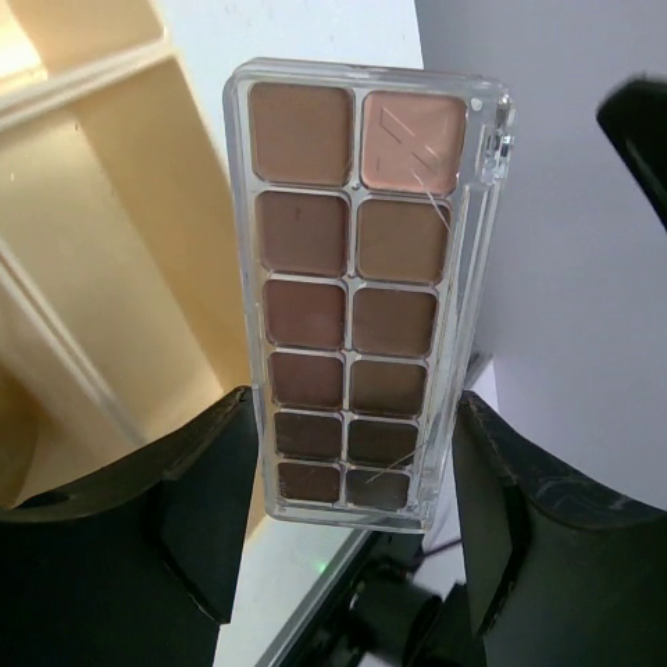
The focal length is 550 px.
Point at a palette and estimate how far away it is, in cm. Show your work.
Pixel: (359, 278)
Edge pixels: (243, 286), (477, 307)
Apparent span = sqrt((477 - 243)**2 + (307 - 286)**2) = 235 px
Physical span ~ 5.1 cm
Depth = focal length * physical span / apparent span = 550 * 5.1 / 235 = 11.9 cm
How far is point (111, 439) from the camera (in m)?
0.171
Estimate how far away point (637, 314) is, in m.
0.494
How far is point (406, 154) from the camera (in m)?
0.099
